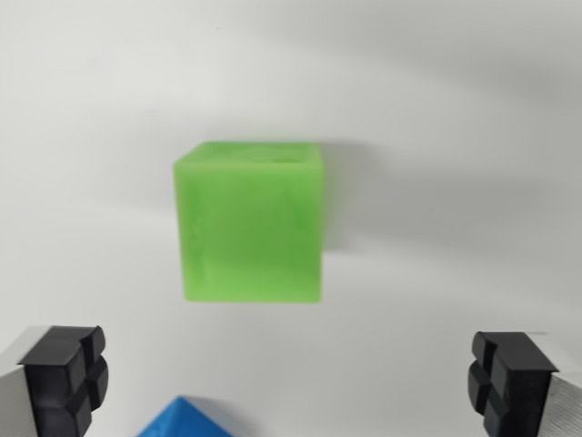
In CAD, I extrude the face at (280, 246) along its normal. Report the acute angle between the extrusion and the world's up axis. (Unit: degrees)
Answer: About 3°
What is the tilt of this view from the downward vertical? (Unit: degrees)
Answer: About 16°
